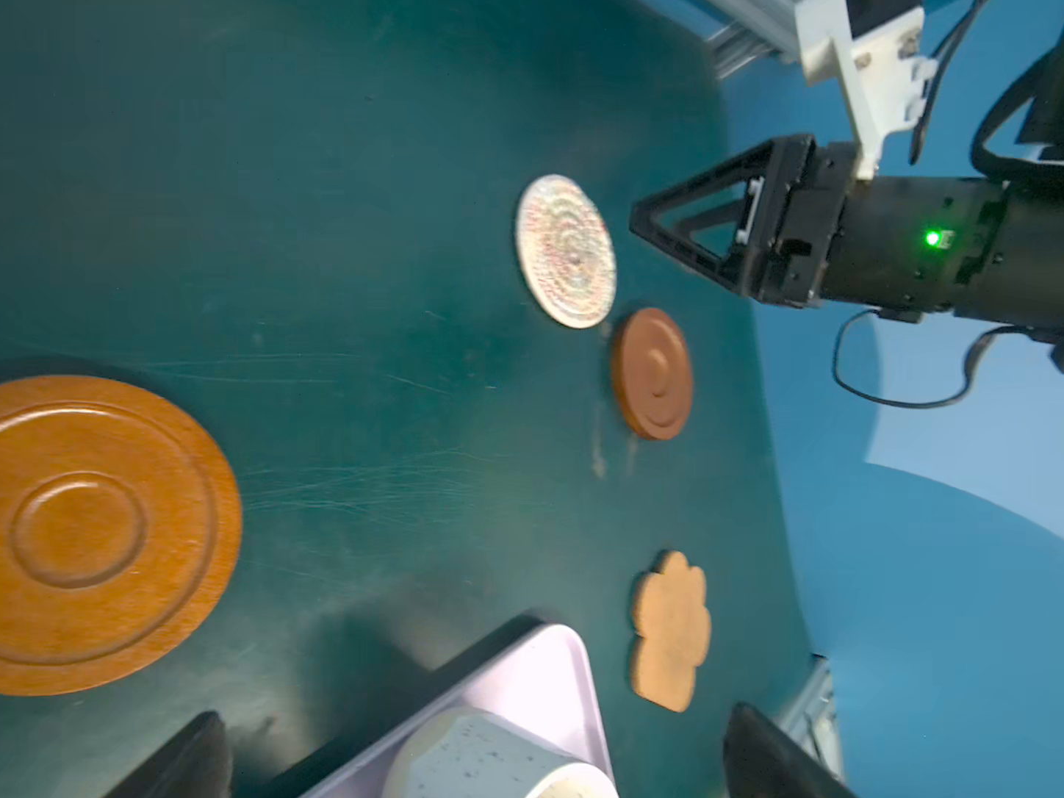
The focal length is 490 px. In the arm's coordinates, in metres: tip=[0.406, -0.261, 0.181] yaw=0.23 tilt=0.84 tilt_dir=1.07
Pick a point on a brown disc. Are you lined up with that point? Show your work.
Brown disc: at (51, 513)
Where the gripper would land if it went straight down: (251, 603)
Error right in the image ≈ -0.072 m
Error up in the image ≈ 0.038 m
Image right, in the arm's axes = (cos(yaw), sin(yaw)) = (cos(0.23), sin(0.23)) = (0.974, 0.228)
Image up, in the arm's axes = (-sin(yaw), cos(yaw)) = (-0.228, 0.974)
Move = error right × image right + error up × image up = -0.072 × (0.974, 0.228) + 0.038 × (-0.228, 0.974) = (-0.079, 0.021) m
Goal = tip + move = (0.406, -0.261) + (-0.079, 0.021) = (0.327, -0.240) m
Distance to move = √((-0.079)² + 0.021²) = 0.082 m
Lined up (within 0.02 m)? 0.082 ≥ 0.02, so no
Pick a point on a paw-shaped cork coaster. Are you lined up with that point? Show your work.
Paw-shaped cork coaster: at (669, 611)
Where the gripper would land if it went straight down: (251, 603)
Error right in the image ≈ 0.338 m
Error up in the image ≈ -0.042 m
Image right, in the arm's axes = (cos(yaw), sin(yaw)) = (cos(0.23), sin(0.23)) = (0.974, 0.228)
Image up, in the arm's axes = (-sin(yaw), cos(yaw)) = (-0.228, 0.974)
Move = error right × image right + error up × image up = 0.338 × (0.974, 0.228) + (-0.042) × (-0.228, 0.974) = (0.339, 0.036) m
Goal = tip + move = (0.406, -0.261) + (0.339, 0.036) = (0.745, -0.225) m
Distance to move = √(0.339² + 0.036²) = 0.341 m
Lined up (within 0.02 m)? 0.341 ≥ 0.02, so no
